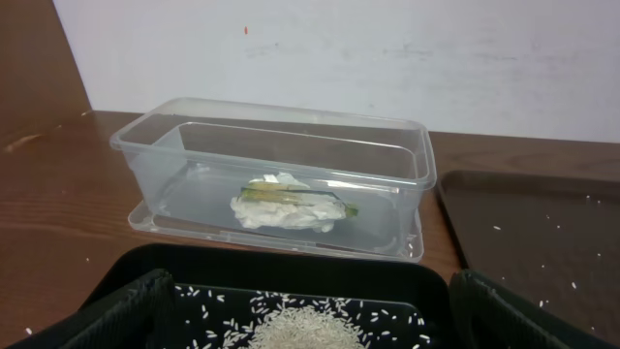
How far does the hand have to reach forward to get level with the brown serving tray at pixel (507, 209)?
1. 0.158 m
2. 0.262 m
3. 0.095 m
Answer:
2
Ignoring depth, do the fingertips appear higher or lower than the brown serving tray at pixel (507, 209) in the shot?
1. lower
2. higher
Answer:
1
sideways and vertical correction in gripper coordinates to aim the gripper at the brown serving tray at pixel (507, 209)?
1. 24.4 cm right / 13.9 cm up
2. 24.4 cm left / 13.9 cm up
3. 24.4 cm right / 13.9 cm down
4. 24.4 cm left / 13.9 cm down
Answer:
3
